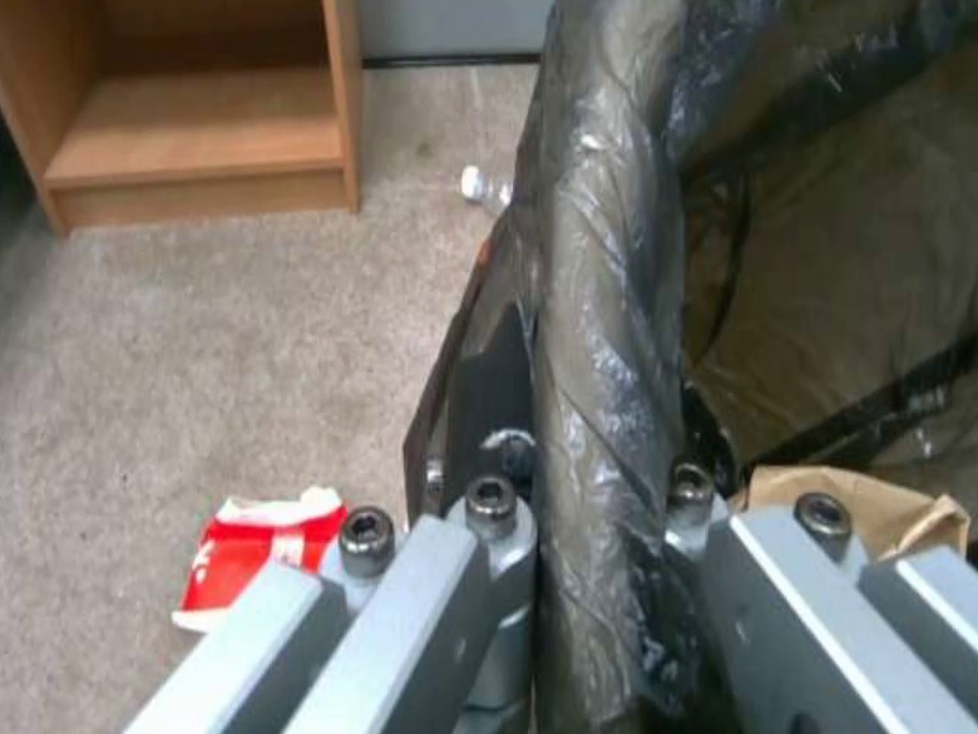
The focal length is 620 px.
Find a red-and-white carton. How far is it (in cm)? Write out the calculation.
Location: (261, 536)
Opposite edges: (188, 579), (340, 499)
Span in pixels = √((340 - 188)² + (579 - 499)²) = 172 px
Actual span ≈ 13.3 cm
Distance from the camera = focal length · actual span / span in pixels = 620 · 13.3 / 172 = 47.9 cm
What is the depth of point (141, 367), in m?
0.65
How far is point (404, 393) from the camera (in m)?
0.64
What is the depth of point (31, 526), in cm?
54.2
